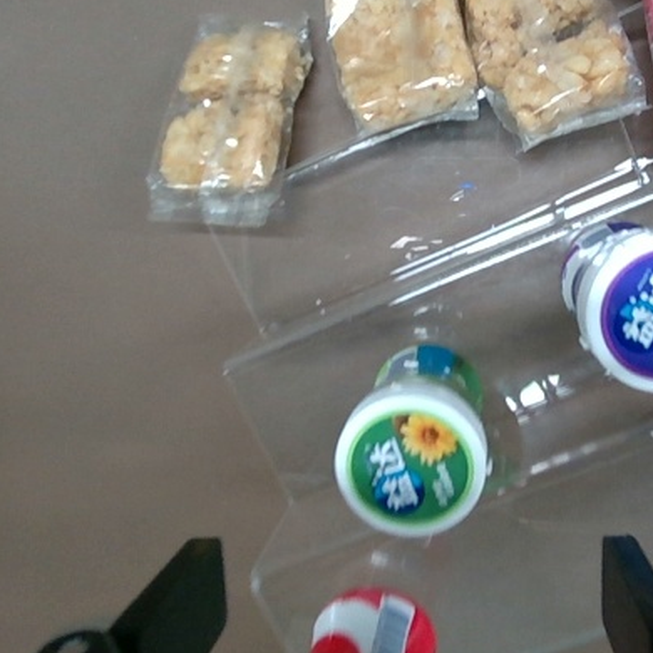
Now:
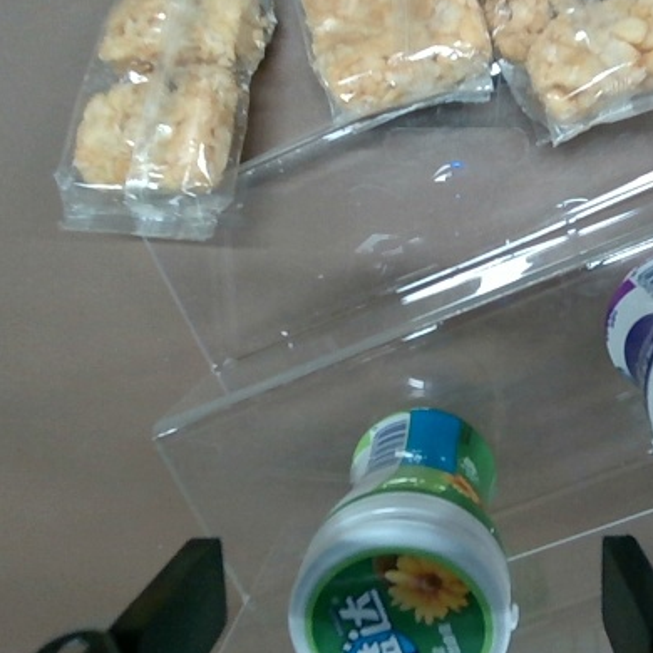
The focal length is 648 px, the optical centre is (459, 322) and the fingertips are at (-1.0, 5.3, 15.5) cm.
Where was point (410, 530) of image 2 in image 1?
[416, 400]
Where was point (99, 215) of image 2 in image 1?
[178, 208]
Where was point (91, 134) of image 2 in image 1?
[173, 147]
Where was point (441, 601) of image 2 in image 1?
[438, 447]
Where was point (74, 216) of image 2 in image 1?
[159, 210]
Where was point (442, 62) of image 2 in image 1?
[440, 90]
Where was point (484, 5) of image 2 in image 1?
[471, 47]
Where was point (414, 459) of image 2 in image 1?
[420, 368]
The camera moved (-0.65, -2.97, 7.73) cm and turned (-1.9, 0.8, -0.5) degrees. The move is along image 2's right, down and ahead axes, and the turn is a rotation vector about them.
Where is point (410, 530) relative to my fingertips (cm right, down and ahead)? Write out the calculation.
Same point in image 1: (416, 400)
Lens distortion: small
Corrected for the turn = (416, 400) rotated by (1.9, -0.8, 0.5) degrees = (406, 378)
Shift in y = 378 - 530 = -152 px
Pixels from centre = 378 - 322 = 56 px
Depth = (focal length · move down - pixels from centre · move ahead) / shift = (648 · (-2.97) - 56 · 7.73) / (-152) = (-1924.56 - 432.88) / (-152) = -2357.44 / (-152) = 15.5 cm
Right of the camera = (x - centre x) · depth / focal length = (410 - 459) · 15.5 / 648 = -1.2 cm
Down from the camera = (y - centre y) · depth / focal length = (530 - 322) · 15.5 / 648 = 5.0 cm
From the fingertips = (right, down, depth) - fingertips = (-1.2, 5.0, 15.5) - (-1.0, 5.3, 15.5) = (-0.2, -0.3, 0.0) cm
Is that point where the fingertips would close? yes
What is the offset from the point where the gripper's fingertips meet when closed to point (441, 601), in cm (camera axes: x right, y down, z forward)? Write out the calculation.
Same point in image 1: (438, 447)
Lens distortion: small
Corrected for the turn = (438, 447) rotated by (1.9, -0.8, 0.5) degrees = (428, 425)
Shift in y = 425 - 601 = -176 px
Pixels from centre = 425 - 322 = 103 px
Depth = (focal length · move down - pixels from centre · move ahead) / shift = (648 · (-2.97) - 103 · 7.73) / (-176) = (-1924.56 - 796.19) / (-176) = -2720.75 / (-176) = 15.5 cm
Right of the camera = (x - centre x) · depth / focal length = (441 - 459) · 15.5 / 648 = -0.4 cm
Down from the camera = (y - centre y) · depth / focal length = (601 - 322) · 15.5 / 648 = 6.7 cm
From the fingertips = (right, down, depth) - fingertips = (-0.4, 6.7, 15.5) - (-1.0, 5.3, 15.5) = (0.6, 1.4, 0.0) cm
Is that point where the fingertips would close? maybe
